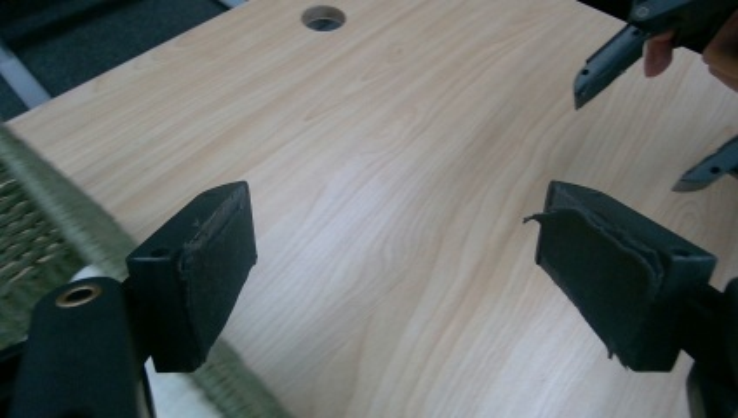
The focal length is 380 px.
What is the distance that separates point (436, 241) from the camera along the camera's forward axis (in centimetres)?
28.2

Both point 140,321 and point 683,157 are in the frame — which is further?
point 683,157

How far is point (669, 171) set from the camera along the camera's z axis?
1.085 feet

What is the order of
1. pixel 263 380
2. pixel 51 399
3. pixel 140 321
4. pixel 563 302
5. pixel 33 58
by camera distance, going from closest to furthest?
pixel 51 399 → pixel 140 321 → pixel 263 380 → pixel 563 302 → pixel 33 58

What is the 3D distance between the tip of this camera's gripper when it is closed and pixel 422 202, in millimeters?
191

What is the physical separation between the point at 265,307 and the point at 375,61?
0.27 metres

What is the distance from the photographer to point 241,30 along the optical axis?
1.319 feet

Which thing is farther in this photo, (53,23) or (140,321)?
(53,23)

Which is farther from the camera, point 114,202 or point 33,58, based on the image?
point 33,58

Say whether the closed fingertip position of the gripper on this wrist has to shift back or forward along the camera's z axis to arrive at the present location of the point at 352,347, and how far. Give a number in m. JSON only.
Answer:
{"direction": "forward", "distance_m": 0.128}

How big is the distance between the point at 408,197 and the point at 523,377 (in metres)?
0.15

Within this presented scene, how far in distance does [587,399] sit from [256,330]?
0.692 feet

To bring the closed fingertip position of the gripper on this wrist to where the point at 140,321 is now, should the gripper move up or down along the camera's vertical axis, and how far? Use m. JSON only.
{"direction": "down", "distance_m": 0.018}

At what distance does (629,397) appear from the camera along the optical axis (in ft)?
0.76

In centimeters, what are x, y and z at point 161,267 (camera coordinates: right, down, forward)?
(-3.6, 1.0, 6.5)

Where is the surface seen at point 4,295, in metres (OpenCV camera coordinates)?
(-0.231, 0.054, 0.238)

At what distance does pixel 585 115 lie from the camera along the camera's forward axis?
361 mm

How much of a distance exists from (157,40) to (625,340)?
1.66 meters

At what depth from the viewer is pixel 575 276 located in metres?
0.09

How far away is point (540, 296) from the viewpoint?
10.39 inches

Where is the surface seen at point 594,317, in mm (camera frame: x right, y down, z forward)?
(49, 24, 82)

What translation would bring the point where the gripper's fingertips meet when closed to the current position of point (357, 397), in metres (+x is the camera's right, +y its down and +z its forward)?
(-0.017, 0.111, 0.113)

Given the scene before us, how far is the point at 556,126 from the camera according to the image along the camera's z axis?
352mm

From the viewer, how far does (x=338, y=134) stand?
0.33 m

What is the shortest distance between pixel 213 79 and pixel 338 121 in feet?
0.43

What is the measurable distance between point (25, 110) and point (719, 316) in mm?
1523

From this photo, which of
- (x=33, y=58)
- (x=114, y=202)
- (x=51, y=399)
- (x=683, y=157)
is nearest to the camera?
(x=51, y=399)
